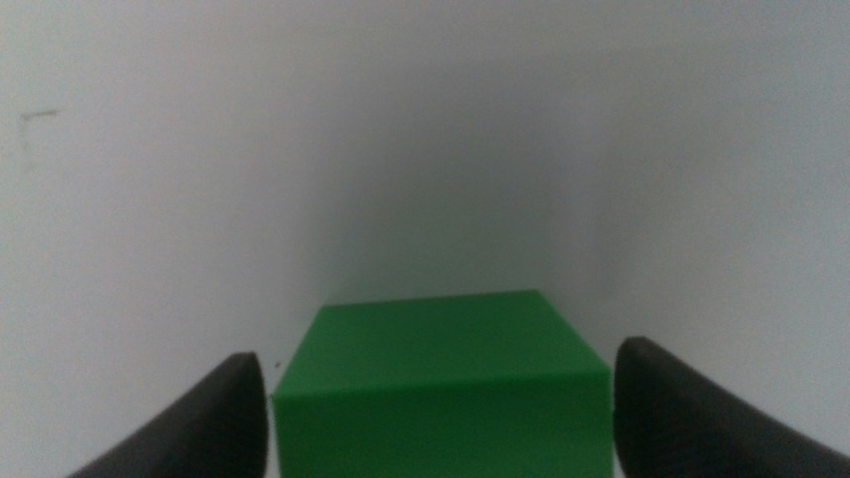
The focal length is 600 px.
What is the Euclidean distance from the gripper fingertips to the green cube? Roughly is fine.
2 centimetres
